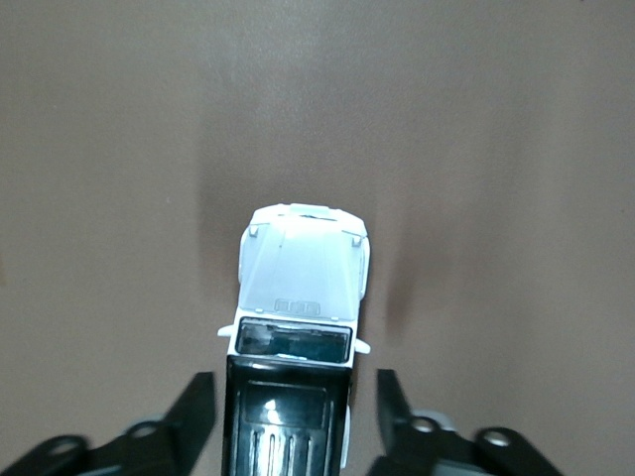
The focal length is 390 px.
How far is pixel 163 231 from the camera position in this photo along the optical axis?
16.9 centimetres

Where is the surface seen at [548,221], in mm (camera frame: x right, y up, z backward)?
(96, 9, -162)

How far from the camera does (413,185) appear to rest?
0.161 meters

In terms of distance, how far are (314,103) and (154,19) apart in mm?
73

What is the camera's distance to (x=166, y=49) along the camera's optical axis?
6.15 inches

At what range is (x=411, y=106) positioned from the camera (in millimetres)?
156

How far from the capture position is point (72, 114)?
162 millimetres

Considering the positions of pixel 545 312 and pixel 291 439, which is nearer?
pixel 291 439

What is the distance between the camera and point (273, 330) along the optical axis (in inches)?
5.25

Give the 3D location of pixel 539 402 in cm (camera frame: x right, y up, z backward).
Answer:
(10.0, -7.3, -17.5)

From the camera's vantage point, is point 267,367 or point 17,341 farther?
point 17,341

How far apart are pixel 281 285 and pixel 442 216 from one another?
0.075 m

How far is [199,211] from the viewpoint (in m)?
0.167

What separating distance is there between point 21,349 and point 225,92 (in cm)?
15.4

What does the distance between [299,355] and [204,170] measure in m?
0.088

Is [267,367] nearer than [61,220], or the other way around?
[267,367]

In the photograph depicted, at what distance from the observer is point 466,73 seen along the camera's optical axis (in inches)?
6.04

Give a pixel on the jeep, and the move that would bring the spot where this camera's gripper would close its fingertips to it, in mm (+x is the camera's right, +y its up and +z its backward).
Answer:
(303, 278), offset (4, 49, 27)
